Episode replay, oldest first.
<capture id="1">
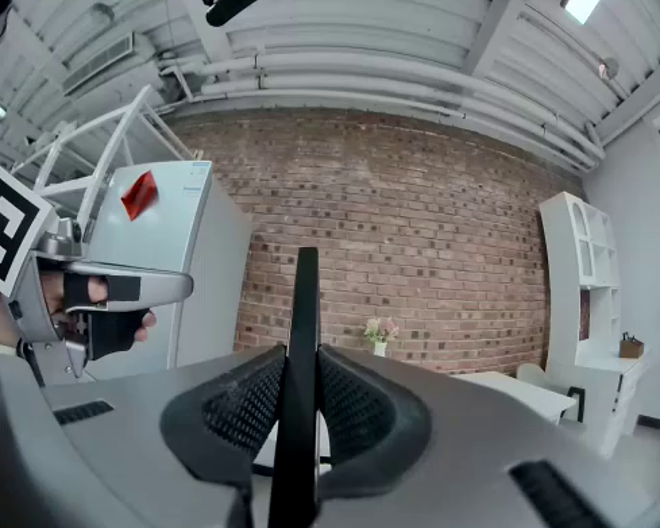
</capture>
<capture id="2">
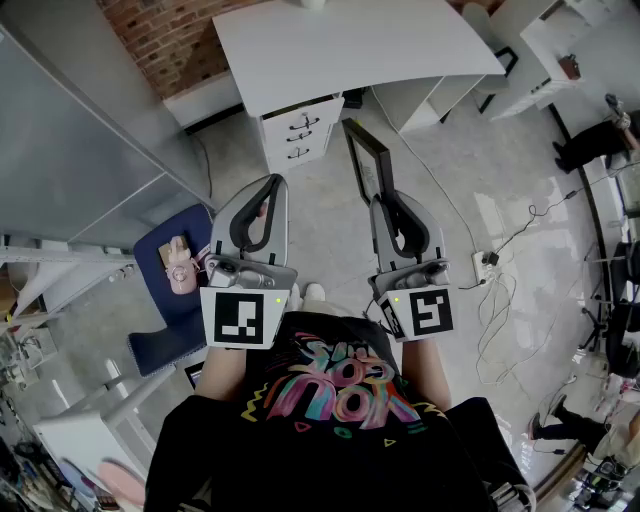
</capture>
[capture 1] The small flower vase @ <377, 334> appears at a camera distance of nine hundred ninety-five millimetres.
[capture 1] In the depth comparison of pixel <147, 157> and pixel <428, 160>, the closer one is pixel <147, 157>.
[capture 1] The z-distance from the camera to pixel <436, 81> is one thousand eighty millimetres.
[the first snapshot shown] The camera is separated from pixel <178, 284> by one hundred fifty millimetres.
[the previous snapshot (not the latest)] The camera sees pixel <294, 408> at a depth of ninety millimetres.
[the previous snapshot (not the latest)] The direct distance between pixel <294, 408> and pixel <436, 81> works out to one thousand eight hundred seventy-three millimetres.
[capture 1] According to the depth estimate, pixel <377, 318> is one thousand one hundred forty-four millimetres from the camera.
